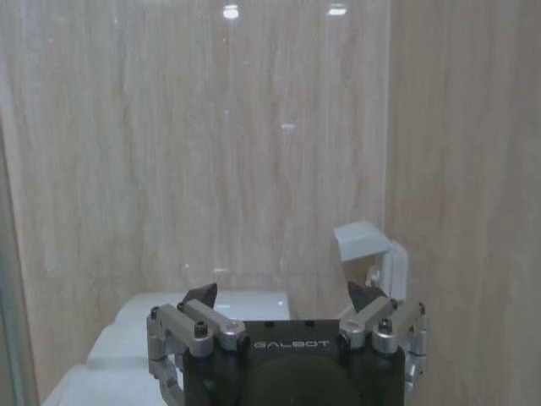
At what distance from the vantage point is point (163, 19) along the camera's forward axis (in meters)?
0.727

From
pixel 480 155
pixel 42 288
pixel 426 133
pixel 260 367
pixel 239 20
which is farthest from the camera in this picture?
pixel 42 288

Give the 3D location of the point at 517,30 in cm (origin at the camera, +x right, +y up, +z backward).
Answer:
(30.9, 16.5, -34.7)

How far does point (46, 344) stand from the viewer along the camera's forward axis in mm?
844

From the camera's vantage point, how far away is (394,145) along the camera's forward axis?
70.3cm

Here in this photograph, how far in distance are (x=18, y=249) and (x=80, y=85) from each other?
421 millimetres

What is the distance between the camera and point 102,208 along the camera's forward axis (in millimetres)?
788

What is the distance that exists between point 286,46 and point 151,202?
1.623 ft

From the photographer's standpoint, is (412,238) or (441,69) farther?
(412,238)

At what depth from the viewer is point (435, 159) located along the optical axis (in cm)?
52.5

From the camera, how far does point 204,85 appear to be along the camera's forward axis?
0.741m

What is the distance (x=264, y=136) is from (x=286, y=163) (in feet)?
0.269

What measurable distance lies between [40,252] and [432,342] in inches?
41.30

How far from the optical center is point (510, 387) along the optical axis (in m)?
0.359

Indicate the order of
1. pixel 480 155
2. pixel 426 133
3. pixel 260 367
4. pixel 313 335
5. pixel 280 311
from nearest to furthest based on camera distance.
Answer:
pixel 260 367 → pixel 313 335 → pixel 480 155 → pixel 426 133 → pixel 280 311

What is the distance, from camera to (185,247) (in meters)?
0.797

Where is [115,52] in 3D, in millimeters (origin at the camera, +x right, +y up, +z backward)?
(-426, 307, -739)

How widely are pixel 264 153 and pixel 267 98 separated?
111mm

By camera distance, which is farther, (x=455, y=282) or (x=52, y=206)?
(x=52, y=206)

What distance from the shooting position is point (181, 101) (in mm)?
746

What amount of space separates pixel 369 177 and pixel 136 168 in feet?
2.146

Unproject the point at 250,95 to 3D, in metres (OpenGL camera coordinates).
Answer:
(-0.061, 0.222, -0.742)

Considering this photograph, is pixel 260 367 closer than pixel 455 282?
Yes
